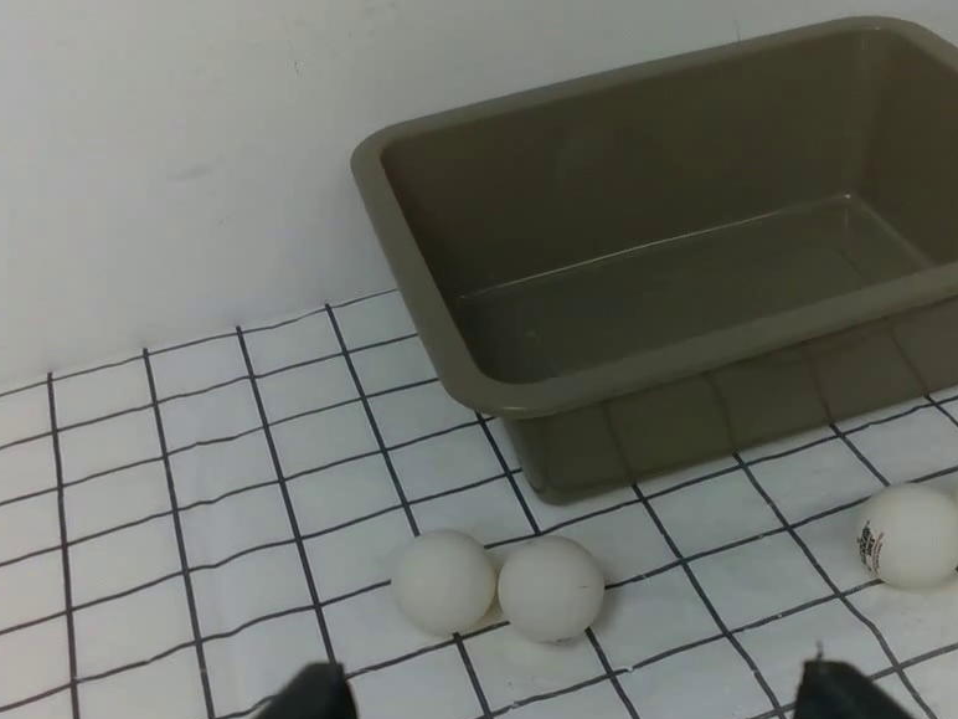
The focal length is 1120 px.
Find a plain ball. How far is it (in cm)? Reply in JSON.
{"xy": [551, 579], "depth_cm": 41.6}
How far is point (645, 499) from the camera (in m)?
0.488
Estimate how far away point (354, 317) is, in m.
0.601
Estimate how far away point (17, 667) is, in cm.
44.7
